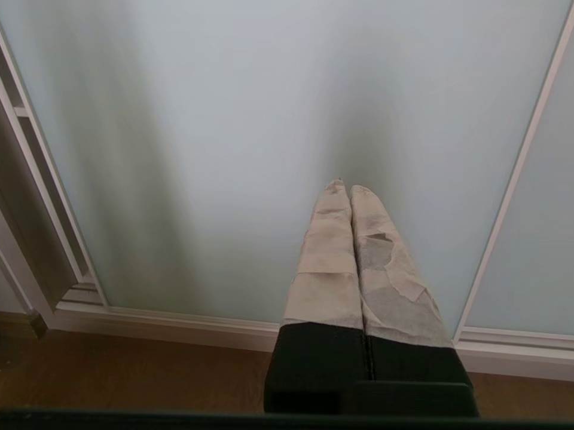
1. How far is the spot at pixel x=131, y=264 from the spot at pixel x=241, y=81? [centimetres]
49.1
2. Checking: how far is the spot at pixel x=131, y=264 from my camera right now? [centimetres]
85.4
3. closer one? the spot at pixel x=450, y=272 / the spot at pixel x=273, y=77
spot at pixel x=273, y=77
4. How far off is the spot at pixel x=550, y=241 from whoever took this picture? [centimetres]
66.2
5. Order the spot at pixel x=532, y=250 and the spot at pixel x=241, y=81 by distance to the camera: which is closest?
spot at pixel x=241, y=81
